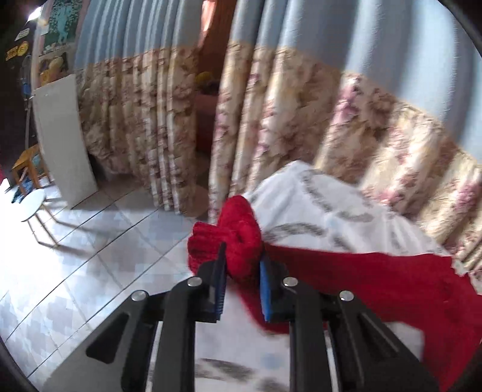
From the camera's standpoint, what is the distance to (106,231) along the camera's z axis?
965mm

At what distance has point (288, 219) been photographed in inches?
10.16

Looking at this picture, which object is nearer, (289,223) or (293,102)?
(289,223)

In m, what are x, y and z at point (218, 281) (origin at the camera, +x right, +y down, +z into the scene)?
(-0.011, 0.039, 0.080)

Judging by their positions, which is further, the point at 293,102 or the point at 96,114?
the point at 96,114

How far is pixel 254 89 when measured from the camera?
1.547ft

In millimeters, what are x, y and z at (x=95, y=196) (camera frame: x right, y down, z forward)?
(-1175, -11, 1144)

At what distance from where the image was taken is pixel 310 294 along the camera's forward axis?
0.067m

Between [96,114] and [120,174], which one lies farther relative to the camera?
[120,174]

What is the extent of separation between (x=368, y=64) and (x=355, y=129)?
194mm

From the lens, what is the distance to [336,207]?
0.286 m

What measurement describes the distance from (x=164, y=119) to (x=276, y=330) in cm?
85.2

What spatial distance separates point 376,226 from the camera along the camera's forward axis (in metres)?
0.271

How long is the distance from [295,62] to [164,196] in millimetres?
979

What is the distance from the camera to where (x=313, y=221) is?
10.22 inches

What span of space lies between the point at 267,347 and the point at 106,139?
1.453 meters

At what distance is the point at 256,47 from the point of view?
40.3cm

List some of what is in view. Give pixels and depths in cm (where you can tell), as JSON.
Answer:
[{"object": "small round stool", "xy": [33, 202]}, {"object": "white board", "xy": [64, 142]}, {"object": "sleeve", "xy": [377, 280], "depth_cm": 17.2}, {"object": "tiled floor", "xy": [75, 262]}]
